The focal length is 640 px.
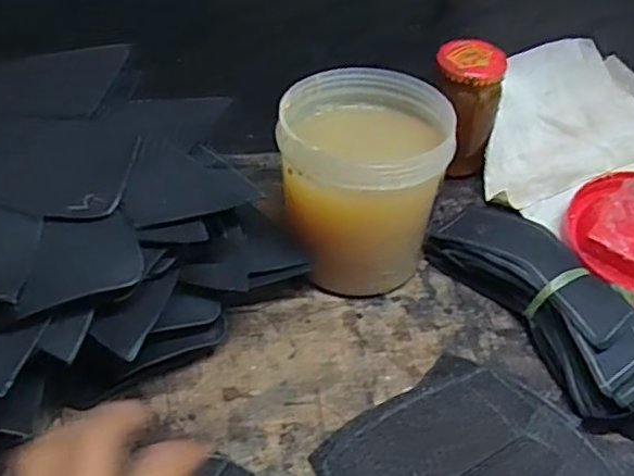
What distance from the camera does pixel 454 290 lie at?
0.490 metres

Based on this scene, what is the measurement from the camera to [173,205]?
403 millimetres

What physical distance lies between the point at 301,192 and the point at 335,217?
1.16 inches

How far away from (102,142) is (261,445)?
0.225 meters

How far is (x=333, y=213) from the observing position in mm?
422

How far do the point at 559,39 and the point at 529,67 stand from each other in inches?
1.51

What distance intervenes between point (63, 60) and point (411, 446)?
1.187ft

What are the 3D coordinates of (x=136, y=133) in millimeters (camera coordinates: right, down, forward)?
(-123, -71, 442)

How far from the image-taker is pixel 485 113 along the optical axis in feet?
1.822

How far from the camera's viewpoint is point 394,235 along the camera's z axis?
44.1 cm

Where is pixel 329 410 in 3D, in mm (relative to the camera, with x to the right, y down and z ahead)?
(8, 111, 410)

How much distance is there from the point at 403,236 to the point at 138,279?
0.595 ft

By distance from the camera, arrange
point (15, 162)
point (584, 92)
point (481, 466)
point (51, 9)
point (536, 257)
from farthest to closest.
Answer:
point (584, 92) > point (51, 9) > point (536, 257) > point (15, 162) > point (481, 466)

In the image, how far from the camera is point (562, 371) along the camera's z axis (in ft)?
1.395

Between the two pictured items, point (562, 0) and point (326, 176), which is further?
point (562, 0)

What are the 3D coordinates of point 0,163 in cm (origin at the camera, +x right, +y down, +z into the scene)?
(-20.3, -4.8, 42.2)

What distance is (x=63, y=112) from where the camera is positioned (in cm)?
45.3

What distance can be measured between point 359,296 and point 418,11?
10.76 inches

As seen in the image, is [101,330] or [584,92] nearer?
[101,330]

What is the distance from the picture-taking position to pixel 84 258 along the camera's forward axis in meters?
0.384

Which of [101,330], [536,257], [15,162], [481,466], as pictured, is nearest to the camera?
[481,466]

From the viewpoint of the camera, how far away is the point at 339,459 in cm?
37.1

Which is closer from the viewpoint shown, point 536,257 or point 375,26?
point 536,257
